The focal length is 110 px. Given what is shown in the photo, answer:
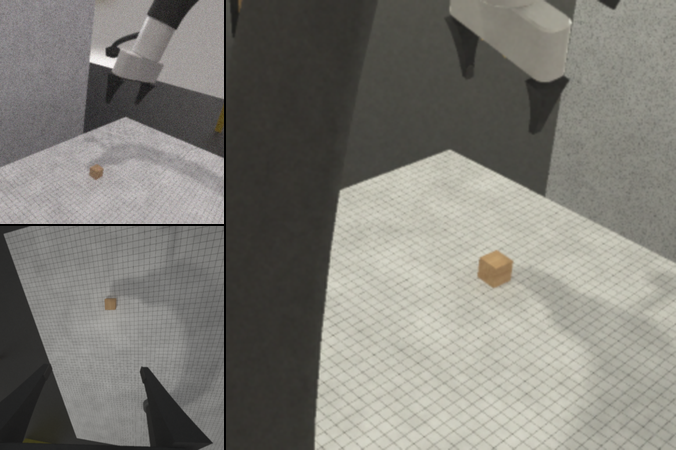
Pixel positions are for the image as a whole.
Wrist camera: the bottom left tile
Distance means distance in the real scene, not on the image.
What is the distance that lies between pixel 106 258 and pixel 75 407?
643 mm

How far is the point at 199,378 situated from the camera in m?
0.393

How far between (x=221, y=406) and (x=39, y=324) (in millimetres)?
719

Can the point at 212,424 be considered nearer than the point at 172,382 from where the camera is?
No

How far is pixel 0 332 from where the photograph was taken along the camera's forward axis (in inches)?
50.08

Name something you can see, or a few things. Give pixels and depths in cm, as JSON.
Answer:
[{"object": "block", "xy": [110, 303], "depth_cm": 30.5}]

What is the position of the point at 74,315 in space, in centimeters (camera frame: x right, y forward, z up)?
(-12.7, 36.3, 7.3)

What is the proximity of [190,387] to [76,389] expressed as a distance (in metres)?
0.451

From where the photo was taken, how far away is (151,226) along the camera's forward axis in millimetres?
255

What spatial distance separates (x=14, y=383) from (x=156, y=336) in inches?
85.87

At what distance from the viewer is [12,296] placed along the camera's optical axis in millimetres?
1069

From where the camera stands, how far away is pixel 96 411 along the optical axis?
543 mm

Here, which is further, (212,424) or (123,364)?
(212,424)

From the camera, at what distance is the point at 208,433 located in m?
0.491

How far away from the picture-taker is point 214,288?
11.34 inches

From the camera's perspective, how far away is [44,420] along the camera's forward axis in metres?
1.908

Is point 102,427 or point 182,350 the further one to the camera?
point 102,427

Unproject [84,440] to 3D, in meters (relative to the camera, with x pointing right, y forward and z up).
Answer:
(-0.503, 1.971, -1.814)
